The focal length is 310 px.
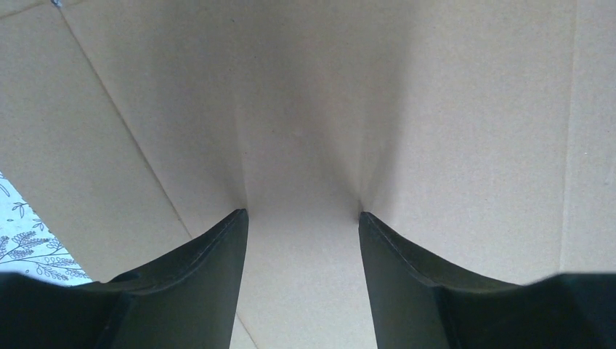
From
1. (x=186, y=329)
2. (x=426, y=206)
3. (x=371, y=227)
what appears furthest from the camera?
(x=426, y=206)

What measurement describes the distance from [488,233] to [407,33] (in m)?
0.104

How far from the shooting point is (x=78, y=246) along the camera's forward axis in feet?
0.538

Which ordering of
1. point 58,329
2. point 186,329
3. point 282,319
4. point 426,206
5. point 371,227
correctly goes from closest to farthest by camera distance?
point 58,329 → point 186,329 → point 371,227 → point 426,206 → point 282,319

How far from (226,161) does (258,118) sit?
1.00 inches

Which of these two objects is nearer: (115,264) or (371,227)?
(371,227)

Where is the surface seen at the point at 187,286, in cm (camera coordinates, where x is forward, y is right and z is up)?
(7.4, -2.9, -2.6)

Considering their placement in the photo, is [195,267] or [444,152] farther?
[444,152]

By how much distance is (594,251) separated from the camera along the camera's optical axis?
0.158 m

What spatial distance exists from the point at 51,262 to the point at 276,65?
165mm

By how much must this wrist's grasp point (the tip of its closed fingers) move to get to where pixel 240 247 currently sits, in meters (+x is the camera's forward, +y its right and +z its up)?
(-0.018, -0.027, -0.011)

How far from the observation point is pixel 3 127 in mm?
135

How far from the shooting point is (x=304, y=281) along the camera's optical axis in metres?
0.173

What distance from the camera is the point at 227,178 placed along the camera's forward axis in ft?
0.475

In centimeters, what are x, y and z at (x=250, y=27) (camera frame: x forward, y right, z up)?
(11.6, -2.2, 5.6)

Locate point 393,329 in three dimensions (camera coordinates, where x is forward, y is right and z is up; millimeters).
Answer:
(90, 24, -44)

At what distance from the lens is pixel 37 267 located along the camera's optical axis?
17.2 centimetres

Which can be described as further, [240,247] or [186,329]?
[240,247]

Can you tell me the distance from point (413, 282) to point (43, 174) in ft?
0.552

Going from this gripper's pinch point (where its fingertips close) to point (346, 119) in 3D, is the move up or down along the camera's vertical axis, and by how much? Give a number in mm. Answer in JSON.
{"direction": "up", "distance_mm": 43}

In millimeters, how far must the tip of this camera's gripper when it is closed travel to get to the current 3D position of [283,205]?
12

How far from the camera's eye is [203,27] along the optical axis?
0.116 meters

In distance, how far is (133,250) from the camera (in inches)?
6.49

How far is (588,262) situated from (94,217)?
255mm

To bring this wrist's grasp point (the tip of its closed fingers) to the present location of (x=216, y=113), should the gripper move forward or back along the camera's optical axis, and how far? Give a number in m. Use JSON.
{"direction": "back", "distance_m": 0.018}

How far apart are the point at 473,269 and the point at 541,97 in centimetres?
9.0

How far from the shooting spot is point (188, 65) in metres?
0.123
